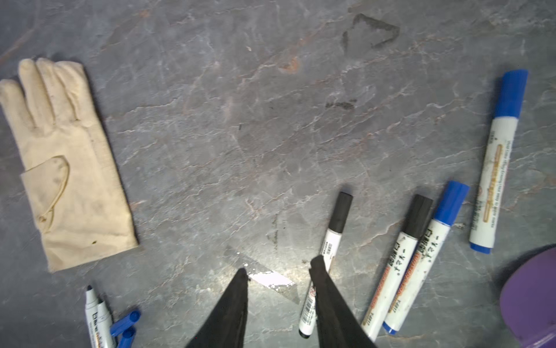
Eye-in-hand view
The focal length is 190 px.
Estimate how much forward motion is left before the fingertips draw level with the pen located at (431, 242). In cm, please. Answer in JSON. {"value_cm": 5.6}
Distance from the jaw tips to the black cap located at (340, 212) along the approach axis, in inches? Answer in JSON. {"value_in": 3.1}
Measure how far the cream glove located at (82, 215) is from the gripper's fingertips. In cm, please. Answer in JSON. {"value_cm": 28.8}
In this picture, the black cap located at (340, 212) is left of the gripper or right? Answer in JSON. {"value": "right"}
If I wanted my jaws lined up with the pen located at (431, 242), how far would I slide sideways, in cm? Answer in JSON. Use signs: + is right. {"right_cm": 12.7}
